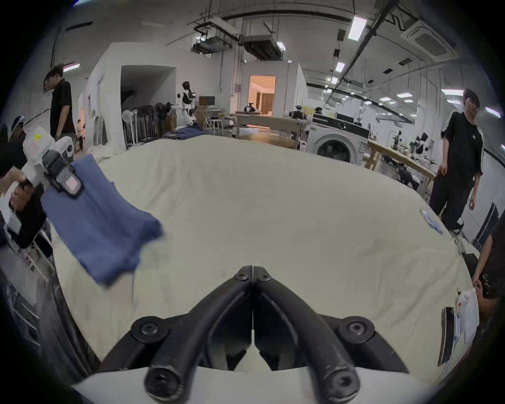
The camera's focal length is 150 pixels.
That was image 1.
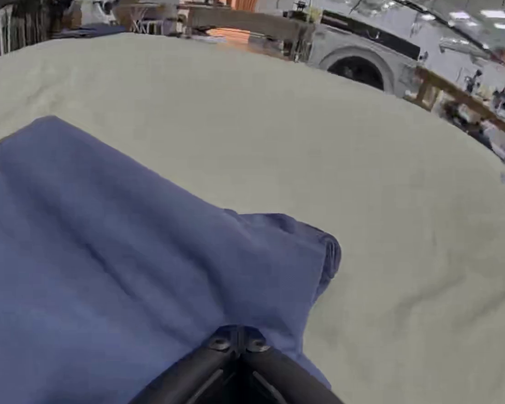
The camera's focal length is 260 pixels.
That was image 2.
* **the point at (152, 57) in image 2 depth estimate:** 52.1 cm.
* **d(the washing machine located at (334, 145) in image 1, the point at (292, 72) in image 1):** 549.3 cm.
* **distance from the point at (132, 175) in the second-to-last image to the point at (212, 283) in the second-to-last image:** 51.6 cm.
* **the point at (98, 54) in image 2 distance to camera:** 51.3 cm.
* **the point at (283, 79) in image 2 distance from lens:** 55.0 cm.
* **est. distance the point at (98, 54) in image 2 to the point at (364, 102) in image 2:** 68.1 cm.
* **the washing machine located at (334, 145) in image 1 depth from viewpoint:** 123.8 cm.
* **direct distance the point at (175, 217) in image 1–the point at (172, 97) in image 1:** 536.0 cm.
